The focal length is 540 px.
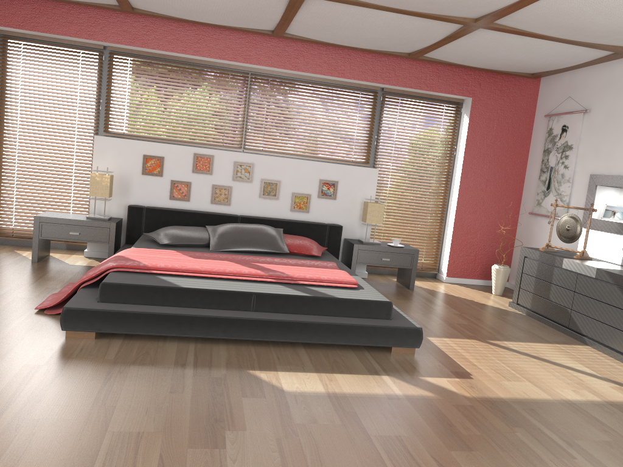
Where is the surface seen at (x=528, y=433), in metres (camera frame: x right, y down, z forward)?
(1.02, 0.94, 2.55)

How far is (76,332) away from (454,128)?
468 cm

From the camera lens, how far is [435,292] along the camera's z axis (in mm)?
5610

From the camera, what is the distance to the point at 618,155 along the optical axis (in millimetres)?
4858

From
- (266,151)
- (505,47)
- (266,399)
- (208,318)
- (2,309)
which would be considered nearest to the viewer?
(266,399)

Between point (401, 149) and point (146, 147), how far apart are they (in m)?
2.80

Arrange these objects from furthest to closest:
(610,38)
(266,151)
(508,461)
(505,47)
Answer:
(266,151) → (505,47) → (610,38) → (508,461)

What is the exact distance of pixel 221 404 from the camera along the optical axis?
2483 millimetres

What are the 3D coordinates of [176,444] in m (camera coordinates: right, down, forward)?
(-0.52, 0.82, 2.10)

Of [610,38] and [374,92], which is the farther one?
[374,92]

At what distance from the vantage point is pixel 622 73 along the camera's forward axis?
490cm

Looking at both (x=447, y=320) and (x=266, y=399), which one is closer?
(x=266, y=399)

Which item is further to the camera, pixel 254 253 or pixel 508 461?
pixel 254 253

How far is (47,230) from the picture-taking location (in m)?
4.86

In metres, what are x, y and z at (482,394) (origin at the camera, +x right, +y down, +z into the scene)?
(0.94, 0.88, 2.96)

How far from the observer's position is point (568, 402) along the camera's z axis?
299 cm

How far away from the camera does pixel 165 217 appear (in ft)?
17.3

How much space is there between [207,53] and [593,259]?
414cm

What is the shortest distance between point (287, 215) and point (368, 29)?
2.05 m

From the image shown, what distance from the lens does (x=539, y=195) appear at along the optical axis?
592 cm

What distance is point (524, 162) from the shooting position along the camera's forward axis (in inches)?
245

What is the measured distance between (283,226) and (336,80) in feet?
5.64

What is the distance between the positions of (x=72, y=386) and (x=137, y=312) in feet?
2.27
